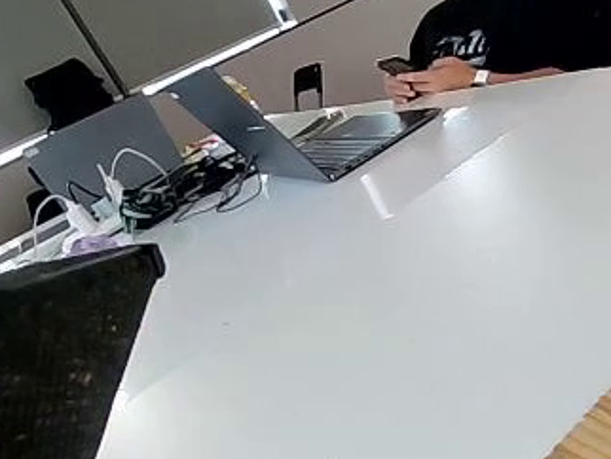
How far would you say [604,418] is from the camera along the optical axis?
217 mm

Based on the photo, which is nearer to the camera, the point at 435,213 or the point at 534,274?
the point at 534,274

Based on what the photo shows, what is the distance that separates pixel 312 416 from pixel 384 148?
0.564 meters

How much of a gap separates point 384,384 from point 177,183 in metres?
0.877

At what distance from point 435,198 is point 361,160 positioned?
0.911 ft

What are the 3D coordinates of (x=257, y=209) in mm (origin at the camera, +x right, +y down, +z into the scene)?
(-71, -31, 903)

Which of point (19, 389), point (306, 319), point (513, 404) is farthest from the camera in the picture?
point (306, 319)

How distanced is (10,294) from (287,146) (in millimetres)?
824

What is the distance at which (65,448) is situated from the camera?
0.262ft

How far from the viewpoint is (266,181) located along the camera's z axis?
1.048 metres

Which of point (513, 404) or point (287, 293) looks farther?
point (287, 293)

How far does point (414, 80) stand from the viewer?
1062mm

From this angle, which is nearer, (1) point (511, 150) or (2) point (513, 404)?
(2) point (513, 404)

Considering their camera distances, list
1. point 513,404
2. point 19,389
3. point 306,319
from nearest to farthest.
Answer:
point 19,389 < point 513,404 < point 306,319

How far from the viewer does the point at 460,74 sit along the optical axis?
1.015 m

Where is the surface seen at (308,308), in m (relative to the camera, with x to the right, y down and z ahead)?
(0.004, 0.070, 0.518)

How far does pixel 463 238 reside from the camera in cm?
48.5

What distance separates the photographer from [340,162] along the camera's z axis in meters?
0.874

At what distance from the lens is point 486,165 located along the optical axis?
0.611 m

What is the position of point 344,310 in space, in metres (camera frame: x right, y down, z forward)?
(0.033, 0.067, 0.480)

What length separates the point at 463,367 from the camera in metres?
0.341

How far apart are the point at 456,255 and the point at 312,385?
0.160 meters

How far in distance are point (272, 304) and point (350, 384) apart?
0.619ft
